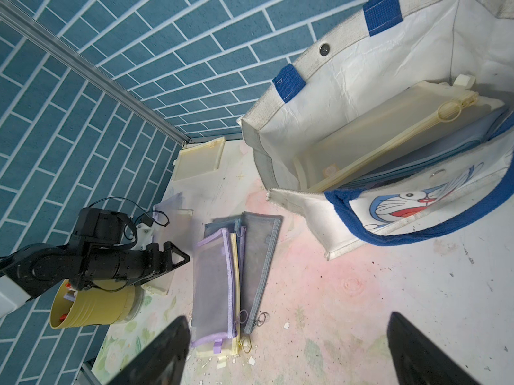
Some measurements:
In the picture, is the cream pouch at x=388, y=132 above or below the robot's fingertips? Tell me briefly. In the picture, the cream pouch at x=388, y=132 is above the robot's fingertips.
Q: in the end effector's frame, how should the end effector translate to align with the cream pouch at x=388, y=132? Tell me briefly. Roughly 5.7 inches right and 1.2 inches up.
